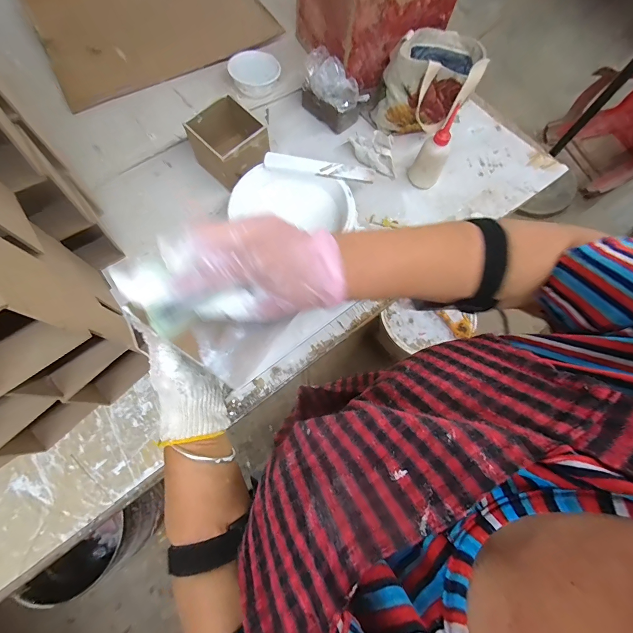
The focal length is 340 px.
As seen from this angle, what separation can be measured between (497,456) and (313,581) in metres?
0.114

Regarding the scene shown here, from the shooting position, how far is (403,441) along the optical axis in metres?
0.202

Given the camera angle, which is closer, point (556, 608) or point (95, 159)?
point (556, 608)

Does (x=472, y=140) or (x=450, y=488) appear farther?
(x=472, y=140)

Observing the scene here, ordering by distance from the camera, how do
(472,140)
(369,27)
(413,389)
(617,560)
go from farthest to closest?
(472,140)
(369,27)
(413,389)
(617,560)

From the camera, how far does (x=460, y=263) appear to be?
10.73 inches

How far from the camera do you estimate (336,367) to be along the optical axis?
1323mm

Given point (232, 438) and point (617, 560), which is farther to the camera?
point (232, 438)

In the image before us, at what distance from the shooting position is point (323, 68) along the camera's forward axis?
691 millimetres

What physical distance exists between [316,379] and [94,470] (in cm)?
85.2

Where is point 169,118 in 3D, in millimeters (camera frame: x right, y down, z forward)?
(-329, -443, 751)

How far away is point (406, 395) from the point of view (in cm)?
24.3

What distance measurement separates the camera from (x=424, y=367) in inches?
10.04

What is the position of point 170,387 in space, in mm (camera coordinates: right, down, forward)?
(-119, 58, 276)

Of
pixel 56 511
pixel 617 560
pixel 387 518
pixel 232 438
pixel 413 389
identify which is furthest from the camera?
pixel 232 438

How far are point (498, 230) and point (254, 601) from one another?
30.7 centimetres

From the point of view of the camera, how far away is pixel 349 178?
61.1 centimetres

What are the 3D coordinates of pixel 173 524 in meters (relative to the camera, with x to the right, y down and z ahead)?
(-0.117, 0.170, 0.275)

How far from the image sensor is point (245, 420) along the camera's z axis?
1.204 metres

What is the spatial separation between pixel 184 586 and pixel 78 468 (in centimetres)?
39.5

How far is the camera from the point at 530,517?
156 millimetres

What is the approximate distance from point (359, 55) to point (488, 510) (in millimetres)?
838

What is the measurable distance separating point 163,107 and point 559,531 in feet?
3.112
